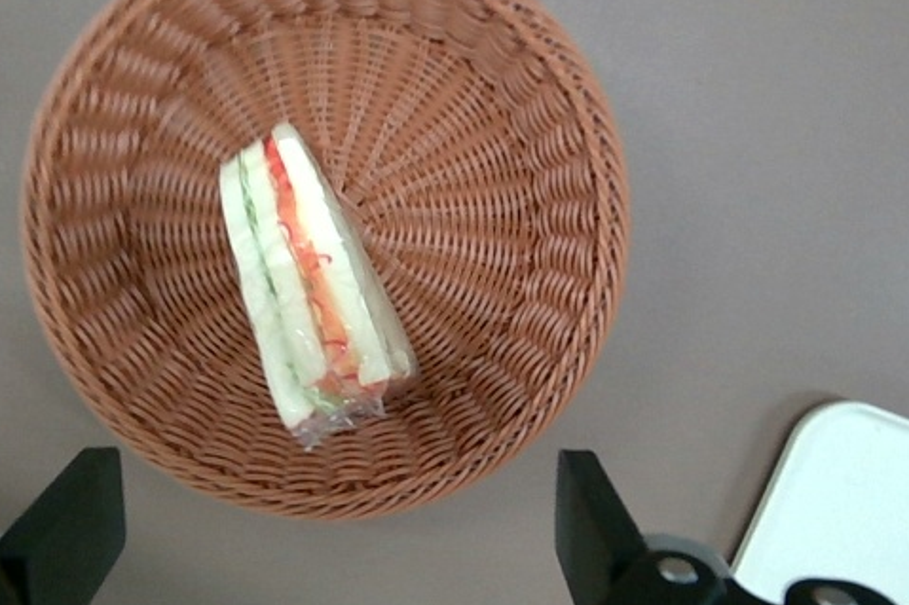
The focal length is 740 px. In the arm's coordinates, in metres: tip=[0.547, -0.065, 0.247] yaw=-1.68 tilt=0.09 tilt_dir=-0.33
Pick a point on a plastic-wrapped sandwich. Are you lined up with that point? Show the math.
Plastic-wrapped sandwich: pixel (325, 321)
Where the gripper would land: (362, 328)
Offset right in the image: about -0.015 m
Offset up in the image: about 0.001 m
Image right, in the arm's axes = (cos(yaw), sin(yaw)) = (cos(-1.68), sin(-1.68)) = (-0.109, -0.994)
Image up, in the arm's axes = (-sin(yaw), cos(yaw)) = (0.994, -0.109)
Move = offset right * image right + offset up * image up = -0.015 * (-0.109, -0.994) + 0.001 * (0.994, -0.109) = (0.003, 0.015) m
Target = tip + move = (0.547, -0.065) + (0.003, 0.015) = (0.550, -0.050) m
Distance to move = sqrt(0.003^2 + 0.015^2) = 0.015 m
Lined up (within 0.02 m)? 0.015 < 0.02, so yes
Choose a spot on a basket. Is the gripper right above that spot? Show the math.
Basket: pixel (452, 112)
Where the gripper would land: (362, 328)
Offset right in the image: about 0.047 m
Offset up in the image: about 0.093 m
Image right, in the arm's axes = (cos(yaw), sin(yaw)) = (cos(-1.68), sin(-1.68)) = (-0.109, -0.994)
Image up, in the arm's axes = (-sin(yaw), cos(yaw)) = (0.994, -0.109)
Move = offset right * image right + offset up * image up = 0.047 * (-0.109, -0.994) + 0.093 * (0.994, -0.109) = (0.087, -0.057) m
Target = tip + move = (0.547, -0.065) + (0.087, -0.057) = (0.634, -0.122) m
Distance to move = sqrt(0.087^2 + (-0.057)^2) = 0.104 m
Lined up (within 0.02 m)? 0.104 >= 0.02, so no
